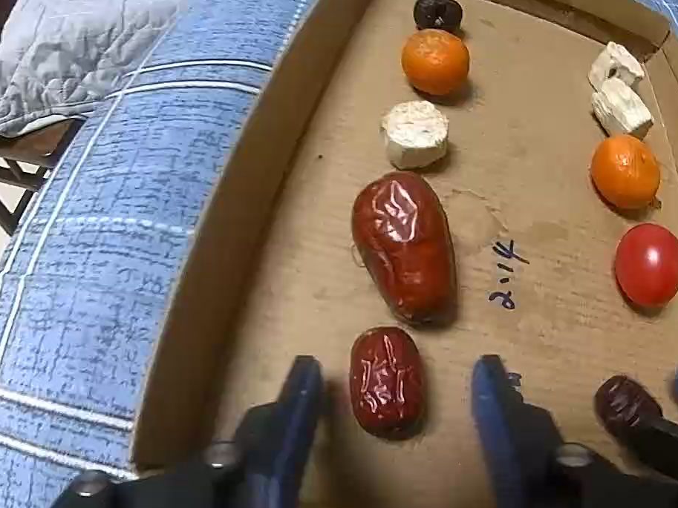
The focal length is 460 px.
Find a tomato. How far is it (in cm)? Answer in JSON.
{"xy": [651, 262], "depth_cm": 14.6}
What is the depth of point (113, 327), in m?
0.120
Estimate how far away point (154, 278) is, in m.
0.130
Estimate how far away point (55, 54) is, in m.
0.414
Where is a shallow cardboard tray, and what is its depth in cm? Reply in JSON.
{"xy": [275, 282], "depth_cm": 14.4}
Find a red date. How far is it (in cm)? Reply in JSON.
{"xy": [387, 382], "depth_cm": 11.8}
